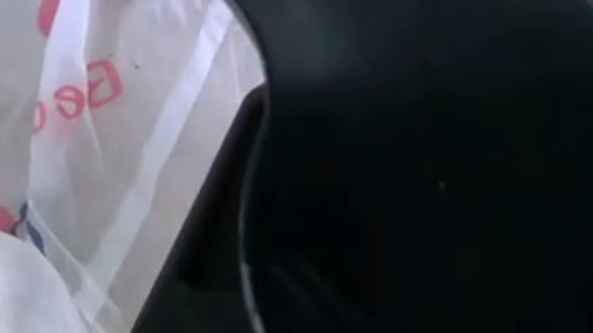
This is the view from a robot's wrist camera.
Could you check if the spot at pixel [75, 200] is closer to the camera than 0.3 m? Yep.
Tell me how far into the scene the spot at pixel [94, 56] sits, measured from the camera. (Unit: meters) 0.215
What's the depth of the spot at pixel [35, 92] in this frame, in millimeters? 217
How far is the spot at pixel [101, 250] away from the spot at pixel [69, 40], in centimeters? 7.2
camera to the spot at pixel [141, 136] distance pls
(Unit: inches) 8.4
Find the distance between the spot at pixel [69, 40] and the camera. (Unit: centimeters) 21.3
